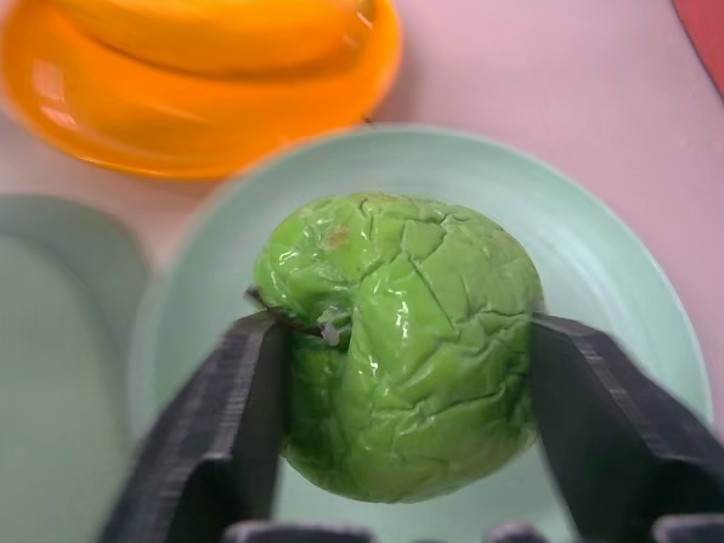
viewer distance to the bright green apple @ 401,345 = 8 centimeters
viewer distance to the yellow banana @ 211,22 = 22 centimeters
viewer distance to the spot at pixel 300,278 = 9 centimeters
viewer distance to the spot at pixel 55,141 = 20 centimeters
